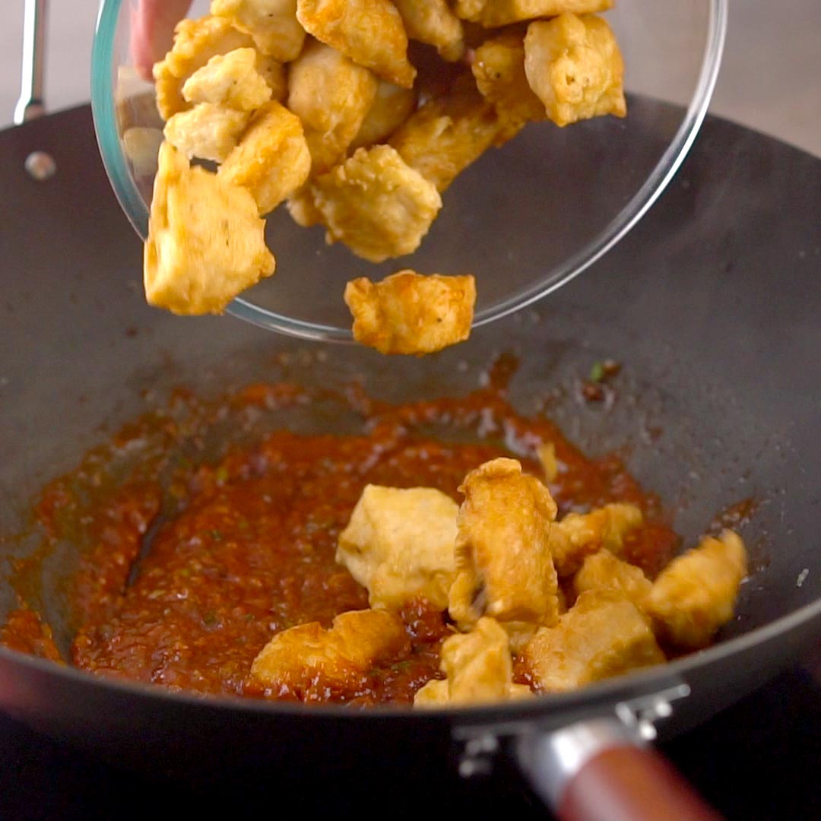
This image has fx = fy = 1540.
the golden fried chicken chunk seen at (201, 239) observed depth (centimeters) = 43
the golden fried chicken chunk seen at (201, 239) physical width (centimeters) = 3
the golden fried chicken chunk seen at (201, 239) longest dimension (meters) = 0.05
